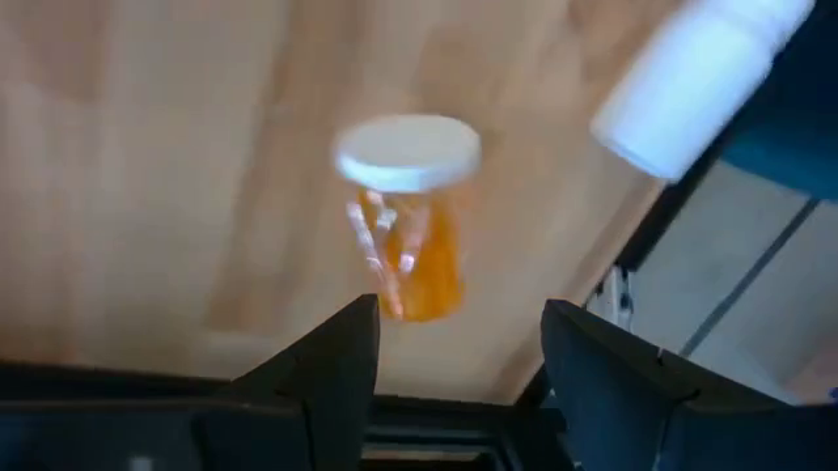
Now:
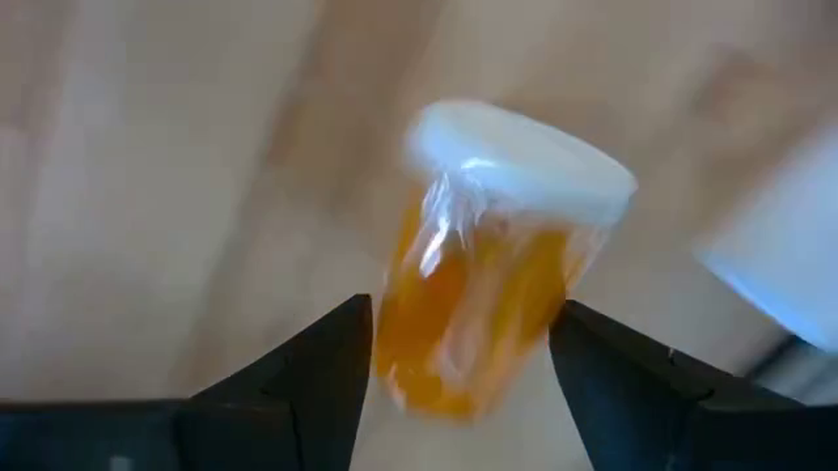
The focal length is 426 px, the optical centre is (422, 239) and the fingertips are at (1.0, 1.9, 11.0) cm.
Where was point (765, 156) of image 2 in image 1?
[625, 52]
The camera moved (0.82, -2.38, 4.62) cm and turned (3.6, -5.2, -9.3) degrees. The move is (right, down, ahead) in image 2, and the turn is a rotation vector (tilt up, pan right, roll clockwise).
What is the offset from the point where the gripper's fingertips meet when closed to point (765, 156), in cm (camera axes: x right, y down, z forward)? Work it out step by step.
Same point in image 1: (625, 52)
Lens distortion: small
Corrected for the turn = (625, 52) rotated by (-3.6, 5.2, 9.3) degrees = (696, 113)
Disparity in x = 696 - 765 = -69 px
Pixels from centre = 696 - 422 = 274 px
Depth = (focal length * move right - pixels from centre * move ahead) / disparity = (426 * 0.82 - 274 * 4.62) / (-69) = (349.32 - 1265.88) / (-69) = -916.56 / (-69) = 13.3 cm
Right of the camera ~ 10.9 cm
Down from the camera ~ -2.7 cm
Offset = (right, down, depth) - fingertips = (10.9, -2.7, 13.3) - (1.0, 1.9, 11.0) = (9.9, -4.6, 2.3) cm
Is that point where the fingertips would close? no
